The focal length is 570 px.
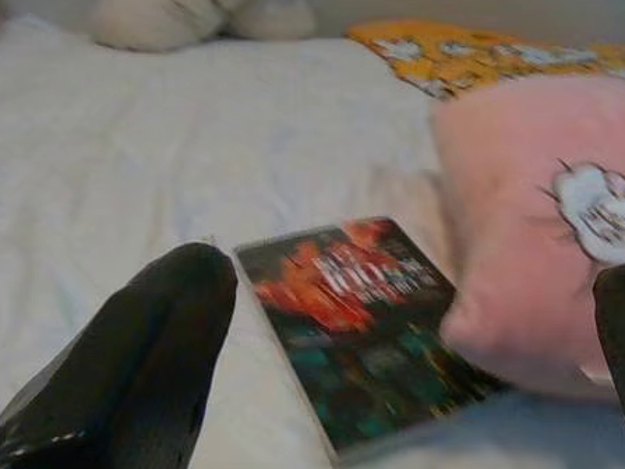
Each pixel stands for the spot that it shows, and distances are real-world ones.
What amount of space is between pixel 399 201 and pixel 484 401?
0.283 meters

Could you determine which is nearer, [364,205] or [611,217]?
[611,217]

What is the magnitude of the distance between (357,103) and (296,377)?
0.618 metres

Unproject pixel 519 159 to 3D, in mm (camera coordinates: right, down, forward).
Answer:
(131, -47, 350)

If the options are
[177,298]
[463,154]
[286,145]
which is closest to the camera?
[177,298]

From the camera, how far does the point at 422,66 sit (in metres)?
1.095

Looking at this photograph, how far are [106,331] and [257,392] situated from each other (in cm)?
29.0

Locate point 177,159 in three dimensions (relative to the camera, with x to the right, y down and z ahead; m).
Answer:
(-0.152, -0.084, 0.667)

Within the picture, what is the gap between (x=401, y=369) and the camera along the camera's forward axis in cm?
36.2

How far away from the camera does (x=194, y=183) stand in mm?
614

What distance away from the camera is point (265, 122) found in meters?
0.802

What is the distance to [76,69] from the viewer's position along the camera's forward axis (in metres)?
1.007

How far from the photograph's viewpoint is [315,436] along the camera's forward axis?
329 millimetres

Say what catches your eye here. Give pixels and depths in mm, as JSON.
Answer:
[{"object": "book", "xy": [356, 327], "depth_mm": 398}]

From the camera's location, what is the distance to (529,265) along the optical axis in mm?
284

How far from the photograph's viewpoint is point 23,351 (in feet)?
1.202

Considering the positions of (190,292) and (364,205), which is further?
(364,205)

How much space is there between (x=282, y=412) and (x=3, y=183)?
0.408 m
